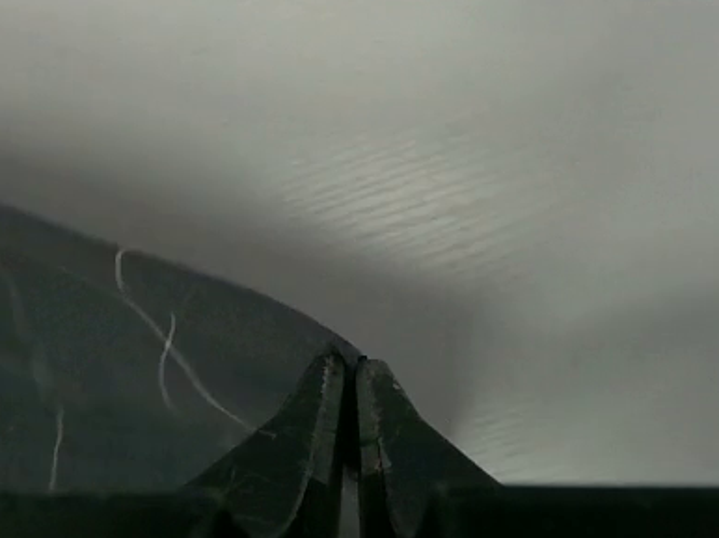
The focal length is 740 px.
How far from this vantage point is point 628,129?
0.276 meters

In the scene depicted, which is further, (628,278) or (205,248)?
(205,248)

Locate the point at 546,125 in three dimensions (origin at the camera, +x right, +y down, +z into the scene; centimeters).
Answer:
(7.2, -5.5, 28.3)

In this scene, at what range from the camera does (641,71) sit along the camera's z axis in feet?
0.900

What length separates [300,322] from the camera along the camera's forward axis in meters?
0.306

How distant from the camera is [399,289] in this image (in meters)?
0.298

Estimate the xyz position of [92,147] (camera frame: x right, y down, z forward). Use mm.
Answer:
(-122, -55, 331)

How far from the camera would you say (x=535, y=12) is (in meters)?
0.284

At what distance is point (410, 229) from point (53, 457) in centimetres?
18.7

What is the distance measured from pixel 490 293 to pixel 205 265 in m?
0.122

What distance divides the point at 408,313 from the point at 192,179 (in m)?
0.111

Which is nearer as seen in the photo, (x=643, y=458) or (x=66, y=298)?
(x=643, y=458)

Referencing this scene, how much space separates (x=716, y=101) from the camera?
268 mm

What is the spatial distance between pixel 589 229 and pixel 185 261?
0.169 metres

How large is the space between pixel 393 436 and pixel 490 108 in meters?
0.214

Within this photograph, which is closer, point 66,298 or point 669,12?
point 669,12

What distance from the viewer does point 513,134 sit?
0.286 metres

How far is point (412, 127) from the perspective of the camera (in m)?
0.296

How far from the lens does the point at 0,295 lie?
0.329m

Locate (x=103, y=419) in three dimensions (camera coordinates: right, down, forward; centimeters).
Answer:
(-11.1, 6.6, 31.7)

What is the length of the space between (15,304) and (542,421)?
234 millimetres
